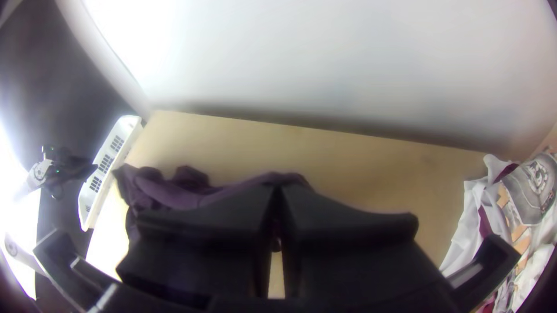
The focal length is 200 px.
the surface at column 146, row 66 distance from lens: 70.5 cm
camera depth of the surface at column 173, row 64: 62.5 cm
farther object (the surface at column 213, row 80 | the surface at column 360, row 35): the surface at column 213, row 80
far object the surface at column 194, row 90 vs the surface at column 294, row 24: the surface at column 194, row 90
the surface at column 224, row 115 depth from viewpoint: 77.4 cm
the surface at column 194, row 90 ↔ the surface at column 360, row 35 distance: 61.3 cm
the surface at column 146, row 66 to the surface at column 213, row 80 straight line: 40.3 cm
